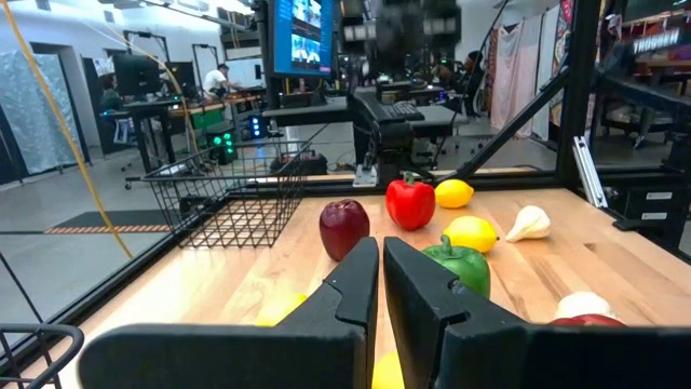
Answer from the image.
Q: From this photo, how wide is the red pepper in centimeters? A rough figure will do.
A: About 8 centimetres.
Q: Let me check the distance from the lemon at pixel (471,232) to the red pepper at pixel (411,205). Measure in centimeters. A rough figure will do.
A: 11 centimetres
Q: Which has the larger distance to the camera, the red pepper or the lemon at pixel (471,232)?
A: Looks like the red pepper.
